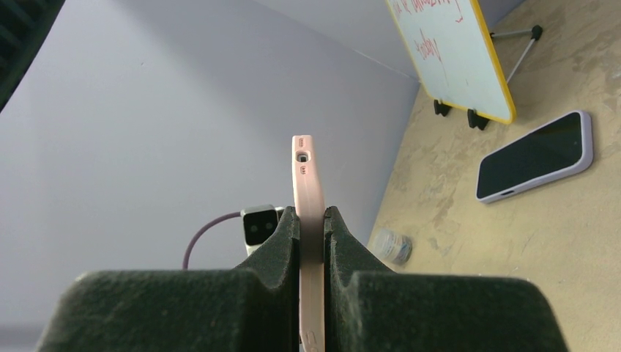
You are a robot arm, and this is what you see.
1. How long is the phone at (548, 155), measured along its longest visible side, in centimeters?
The object referred to as the phone at (548, 155) is roughly 14.8 centimetres long.
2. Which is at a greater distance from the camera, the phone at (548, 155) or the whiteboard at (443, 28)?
Depth comparison of the phone at (548, 155) and the whiteboard at (443, 28): the farther is the whiteboard.
